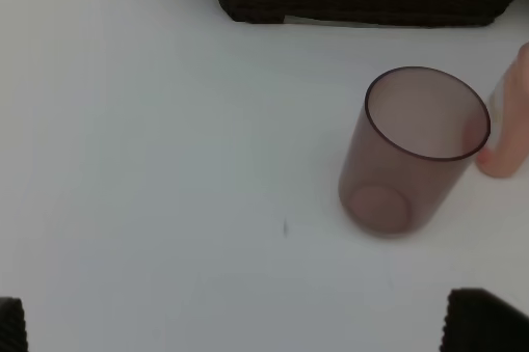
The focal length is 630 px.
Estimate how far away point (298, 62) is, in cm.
53.8
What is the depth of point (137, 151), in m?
0.473
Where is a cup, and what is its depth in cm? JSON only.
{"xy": [410, 157], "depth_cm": 35.6}
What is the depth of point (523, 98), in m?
0.417
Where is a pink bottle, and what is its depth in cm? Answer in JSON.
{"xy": [516, 125], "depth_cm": 43.4}
